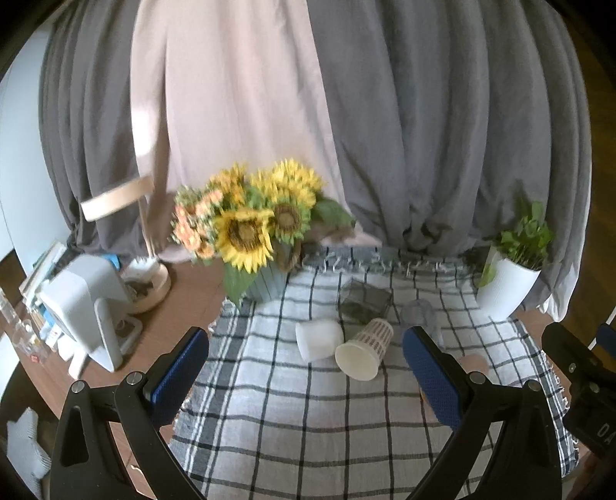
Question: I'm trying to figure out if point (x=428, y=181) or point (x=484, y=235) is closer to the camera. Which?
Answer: point (x=428, y=181)

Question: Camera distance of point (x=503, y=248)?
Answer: roughly 13.5 inches

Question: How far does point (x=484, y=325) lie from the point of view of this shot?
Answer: roughly 15.5 inches

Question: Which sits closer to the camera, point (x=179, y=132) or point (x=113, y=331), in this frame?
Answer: point (x=113, y=331)

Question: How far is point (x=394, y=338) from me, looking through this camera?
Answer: roughly 15.7 inches

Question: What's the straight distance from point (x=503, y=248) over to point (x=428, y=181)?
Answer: roughly 8.6 inches

